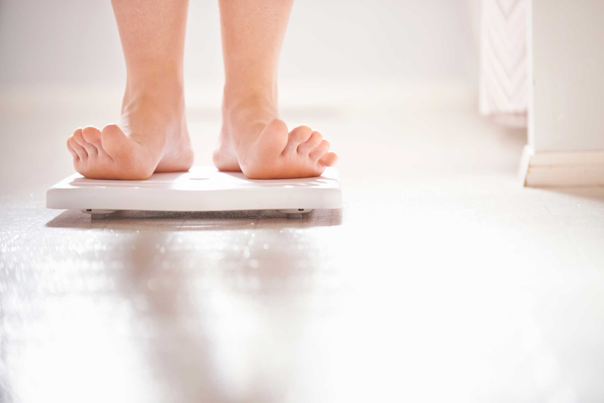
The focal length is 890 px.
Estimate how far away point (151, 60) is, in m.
1.035
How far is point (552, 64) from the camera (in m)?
1.128
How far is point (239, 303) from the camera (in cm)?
68.2
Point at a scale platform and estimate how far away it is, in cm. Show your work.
Location: (198, 193)
Endpoints: (46, 196), (340, 191)
Size in the image = sqrt((340 - 46)^2 + (196 - 191)^2) = 294 px
True size: about 30.0 cm
Distance from the camera = focal length * true size / size in the image = 890 * 30.0 / 294 = 90.8 cm
